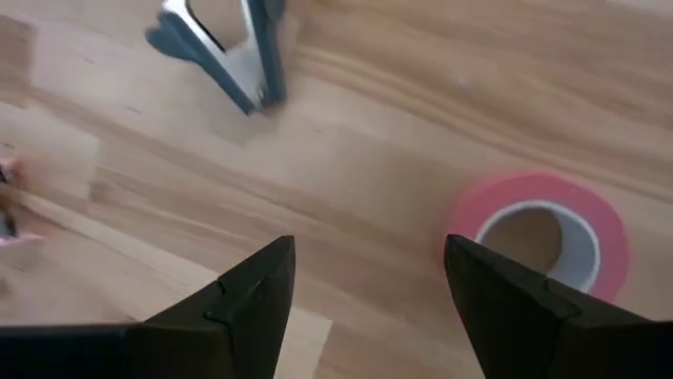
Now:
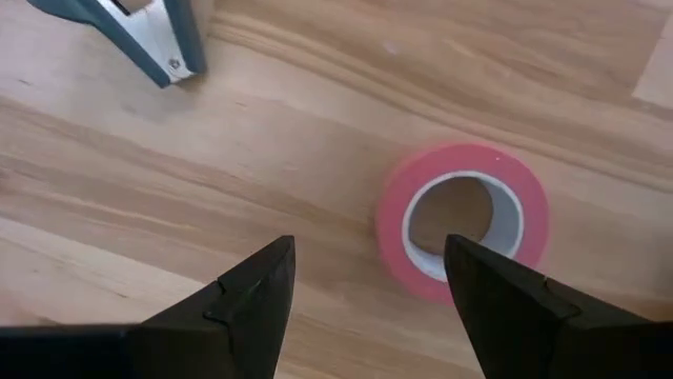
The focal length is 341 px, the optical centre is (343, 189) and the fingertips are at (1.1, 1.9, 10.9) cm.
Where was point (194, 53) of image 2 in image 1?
[277, 83]
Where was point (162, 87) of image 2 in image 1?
[247, 115]
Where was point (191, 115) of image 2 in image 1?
[271, 139]
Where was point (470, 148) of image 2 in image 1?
[543, 179]
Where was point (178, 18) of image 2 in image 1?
[266, 52]
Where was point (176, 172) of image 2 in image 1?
[253, 191]
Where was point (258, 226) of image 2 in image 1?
[323, 245]
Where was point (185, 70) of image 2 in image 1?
[269, 99]
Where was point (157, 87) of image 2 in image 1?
[243, 115]
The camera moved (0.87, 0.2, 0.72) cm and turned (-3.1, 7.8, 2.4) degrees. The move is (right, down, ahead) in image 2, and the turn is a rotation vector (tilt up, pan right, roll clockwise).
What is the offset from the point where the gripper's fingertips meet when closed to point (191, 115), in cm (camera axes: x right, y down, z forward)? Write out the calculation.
Match in image 1: (271, 139)
Lens distortion: small
Corrected for the turn = (271, 139) rotated by (3.1, -7.8, -2.4) degrees = (217, 122)
Parallax in x = 217 - 191 = 26 px
Pixels from centre = 217 - 343 = -126 px
Depth = (focal length * move right - pixels from centre * move ahead) / parallax = (341 * 0.87 - (-126) * 0.72) / 26 = (296.67 - (-90.72)) / 26 = 387.39 / 26 = 14.9 cm
Right of the camera = (x - centre x) * depth / focal length = (191 - 343) * 14.9 / 341 = -6.6 cm
Down from the camera = (y - centre y) * depth / focal length = (115 - 189) * 14.9 / 341 = -3.2 cm
Offset = (right, down, depth) - fingertips = (-6.6, -3.2, 14.9) - (1.1, 1.9, 10.9) = (-7.7, -5.1, 4.0) cm
Between the fingers? no
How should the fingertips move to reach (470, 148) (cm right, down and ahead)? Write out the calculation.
Match in image 1: (543, 179)
Lens distortion: small, but the shift is too small to rely on once the turn is undone
Depth by eye ≈ 11.9 cm
Right of the camera = (x - centre x) * depth / focal length = (470 - 343) * 11.9 / 341 = 4.4 cm
Down from the camera = (y - centre y) * depth / focal length = (148 - 189) * 11.9 / 341 = -1.4 cm
Offset = (right, down, depth) - fingertips = (4.4, -1.4, 11.9) - (1.1, 1.9, 10.9) = (3.3, -3.3, 1.0) cm
Between the fingers? no
